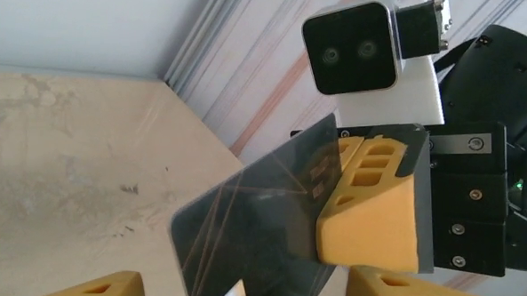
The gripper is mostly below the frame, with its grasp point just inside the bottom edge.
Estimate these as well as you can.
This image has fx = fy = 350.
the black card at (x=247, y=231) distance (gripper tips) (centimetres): 1.7
